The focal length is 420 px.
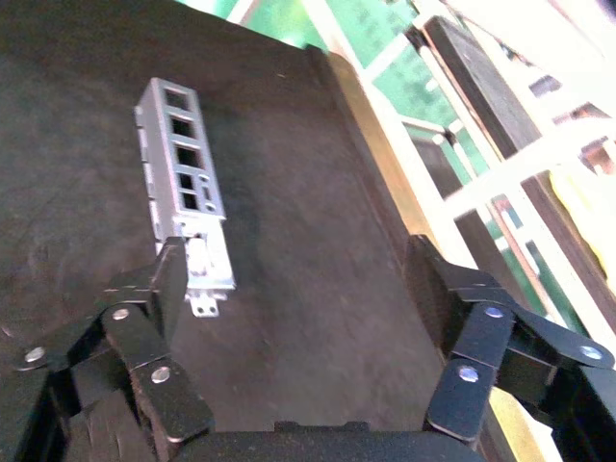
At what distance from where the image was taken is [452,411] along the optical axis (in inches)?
3.16

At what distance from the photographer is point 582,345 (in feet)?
0.34

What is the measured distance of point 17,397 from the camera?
0.256ft

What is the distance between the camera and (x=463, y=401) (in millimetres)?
83
